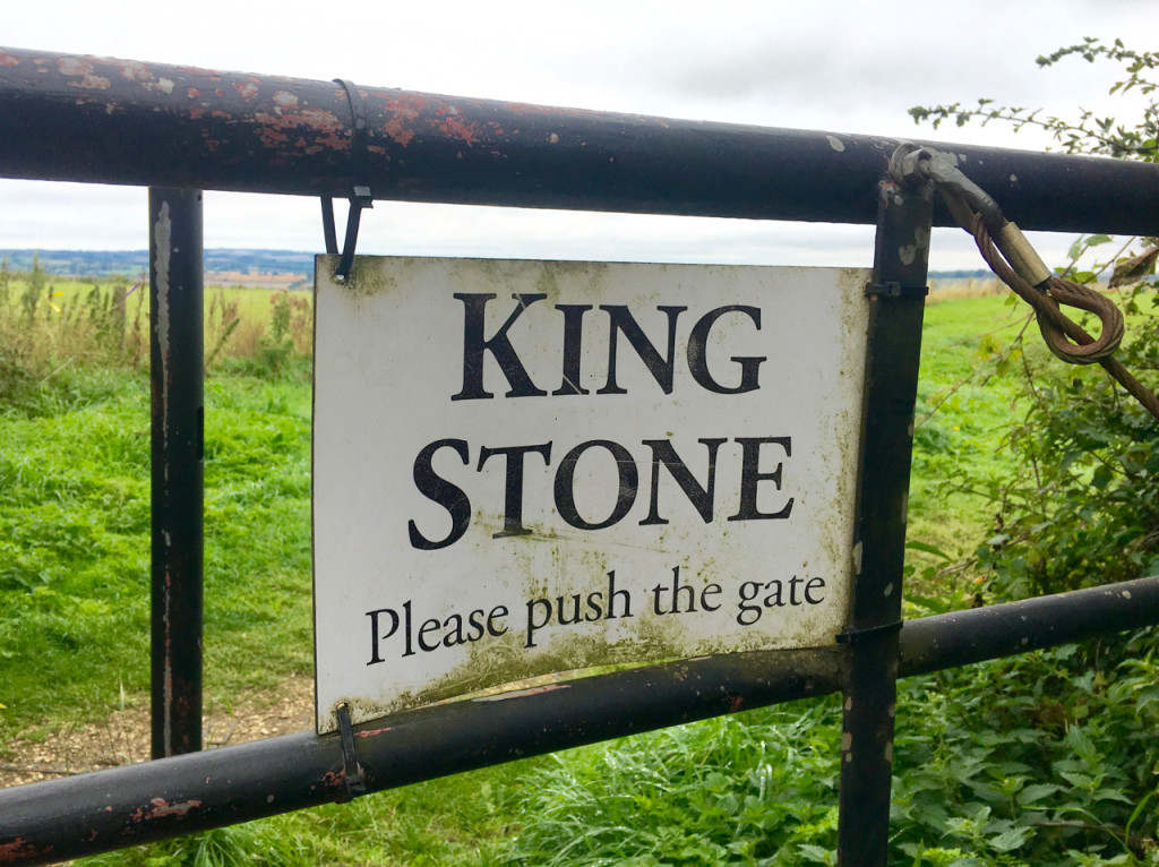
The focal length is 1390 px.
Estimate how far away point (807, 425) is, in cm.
74.5
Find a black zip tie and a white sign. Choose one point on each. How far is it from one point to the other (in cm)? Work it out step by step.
Black zip tie: at (357, 186), depth: about 63.7 cm
White sign: at (574, 470), depth: about 70.0 cm
Gap across the image: about 16.5 cm
Depth gap = 70.0 - 63.7 = 6.3 cm
Total distance = sqrt(gap across the image^2 + depth gap^2) = sqrt(16.5^2 + 6.3^2) = 17.7 cm
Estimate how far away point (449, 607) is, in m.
0.685
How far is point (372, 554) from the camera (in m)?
0.666
